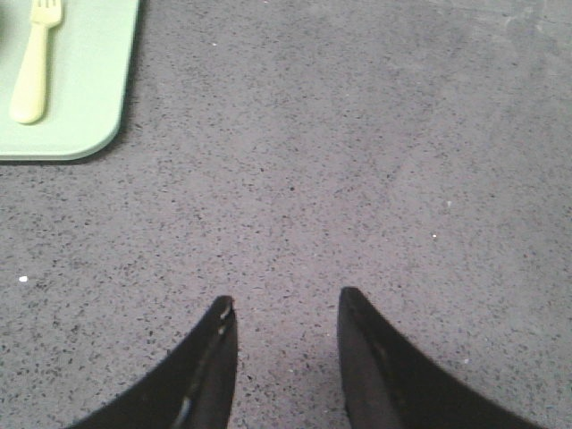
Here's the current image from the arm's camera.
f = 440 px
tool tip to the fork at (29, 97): 31.3cm.
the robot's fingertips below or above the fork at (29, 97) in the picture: Below.
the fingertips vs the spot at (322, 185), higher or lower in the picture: Lower.
